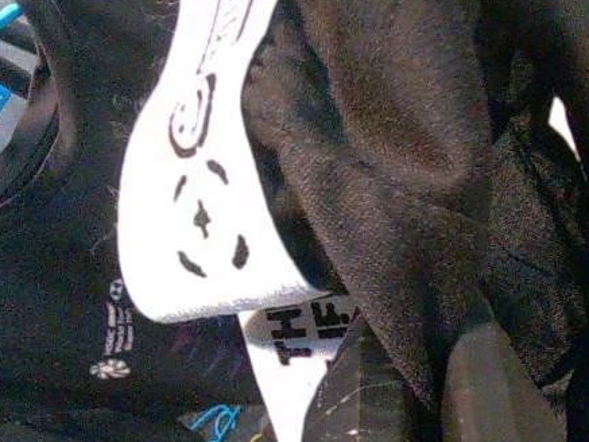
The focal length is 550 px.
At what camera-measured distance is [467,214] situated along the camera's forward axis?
0.075 metres

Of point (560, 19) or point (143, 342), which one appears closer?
point (560, 19)

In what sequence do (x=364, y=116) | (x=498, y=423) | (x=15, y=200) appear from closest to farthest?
(x=498, y=423) → (x=364, y=116) → (x=15, y=200)

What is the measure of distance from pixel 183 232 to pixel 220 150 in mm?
26

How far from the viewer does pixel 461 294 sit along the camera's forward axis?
75 mm

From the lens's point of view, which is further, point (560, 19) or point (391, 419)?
point (560, 19)

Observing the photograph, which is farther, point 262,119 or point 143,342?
point 143,342

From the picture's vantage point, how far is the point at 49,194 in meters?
0.353

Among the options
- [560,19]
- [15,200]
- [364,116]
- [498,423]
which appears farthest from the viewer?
[15,200]

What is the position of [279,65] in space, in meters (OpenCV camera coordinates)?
(-0.003, -0.031, 0.110)

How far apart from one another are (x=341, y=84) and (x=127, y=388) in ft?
1.417

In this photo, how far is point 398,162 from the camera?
80 mm

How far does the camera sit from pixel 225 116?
4.75 inches

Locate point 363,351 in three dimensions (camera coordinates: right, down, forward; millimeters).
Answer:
(10, 18, 76)

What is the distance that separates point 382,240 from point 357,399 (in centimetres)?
2.1

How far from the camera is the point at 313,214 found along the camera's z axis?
0.080 meters

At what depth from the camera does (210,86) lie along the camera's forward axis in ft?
0.434

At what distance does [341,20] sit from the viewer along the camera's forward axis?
3.59 inches

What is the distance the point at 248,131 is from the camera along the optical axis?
4.34 inches

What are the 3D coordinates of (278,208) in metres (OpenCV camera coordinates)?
(-0.003, -0.002, 0.101)

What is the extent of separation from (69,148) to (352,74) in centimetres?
28.8

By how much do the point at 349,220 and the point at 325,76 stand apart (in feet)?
0.129

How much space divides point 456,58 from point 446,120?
0.011 meters
